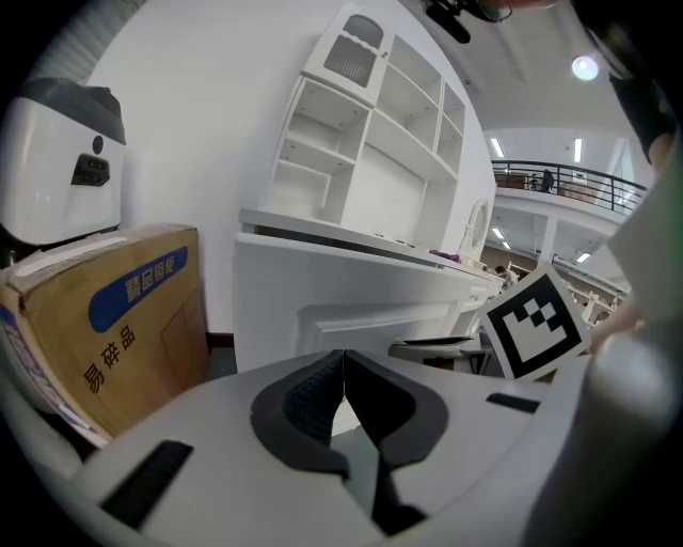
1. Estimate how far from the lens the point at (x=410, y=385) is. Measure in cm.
Looks like 6.2 cm.
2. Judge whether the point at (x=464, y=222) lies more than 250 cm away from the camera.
nope
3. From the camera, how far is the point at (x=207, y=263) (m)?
The point at (x=207, y=263) sits about 0.588 m away.
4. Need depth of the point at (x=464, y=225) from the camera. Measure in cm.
Approximately 141.2 cm.
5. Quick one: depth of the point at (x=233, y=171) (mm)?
Somewhere near 511 mm.
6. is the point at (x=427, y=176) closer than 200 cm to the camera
yep
